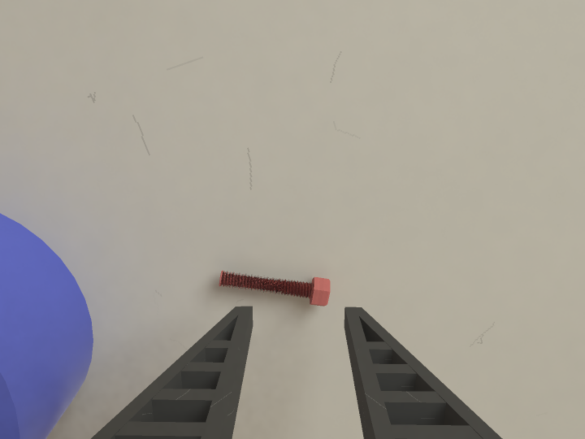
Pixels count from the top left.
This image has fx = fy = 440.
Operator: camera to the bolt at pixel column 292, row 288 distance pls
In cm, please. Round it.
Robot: 15 cm.
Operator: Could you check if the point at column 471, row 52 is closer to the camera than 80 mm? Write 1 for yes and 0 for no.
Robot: 0
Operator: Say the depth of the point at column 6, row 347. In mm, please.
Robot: 117 mm.
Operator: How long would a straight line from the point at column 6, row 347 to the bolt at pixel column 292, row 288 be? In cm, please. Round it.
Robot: 9 cm.
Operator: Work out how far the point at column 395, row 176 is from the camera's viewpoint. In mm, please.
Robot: 150 mm.
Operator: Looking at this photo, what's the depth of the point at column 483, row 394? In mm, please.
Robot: 175 mm.
